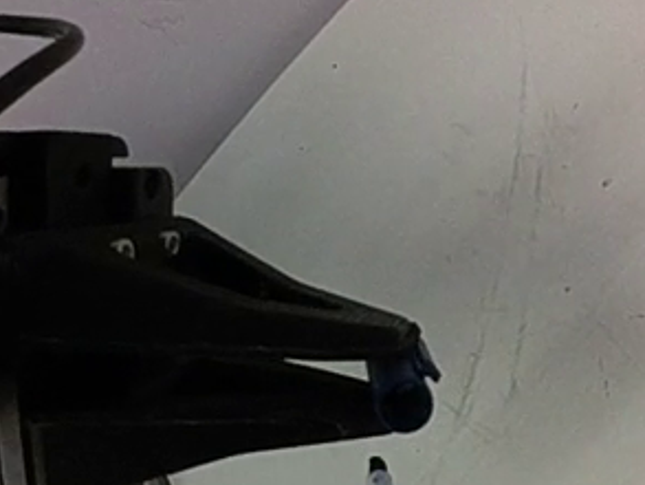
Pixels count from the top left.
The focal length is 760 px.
- the surface at x=97, y=444 camera distance (cm): 14.8
- the surface at x=71, y=450 camera distance (cm): 14.8
- the surface at x=269, y=433 camera distance (cm): 14.8
- the surface at x=331, y=7 camera distance (cm): 68.0
